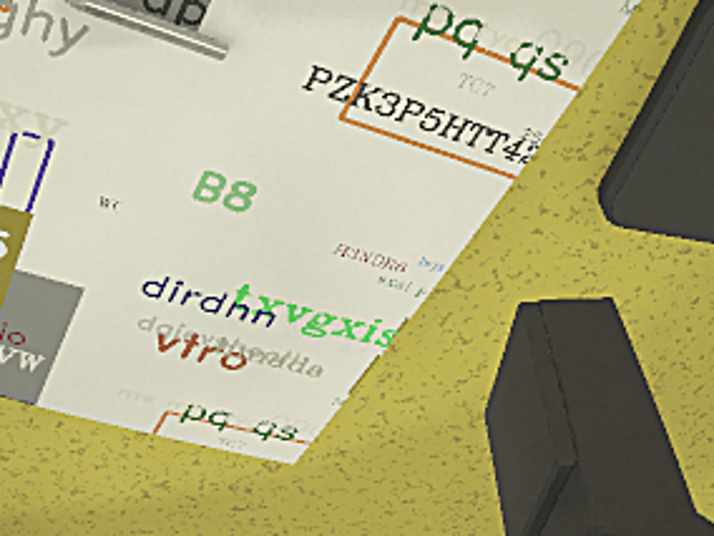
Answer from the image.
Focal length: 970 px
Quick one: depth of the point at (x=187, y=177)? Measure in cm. 18.8 centimeters
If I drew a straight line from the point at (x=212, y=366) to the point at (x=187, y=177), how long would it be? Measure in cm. 5.9 centimeters
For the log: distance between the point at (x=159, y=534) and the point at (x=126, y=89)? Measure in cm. 23.0 centimeters
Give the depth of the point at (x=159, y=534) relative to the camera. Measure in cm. 35.5 centimeters
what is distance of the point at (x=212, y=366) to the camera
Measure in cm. 23.0 centimeters
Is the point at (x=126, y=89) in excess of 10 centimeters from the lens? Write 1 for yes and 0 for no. 1
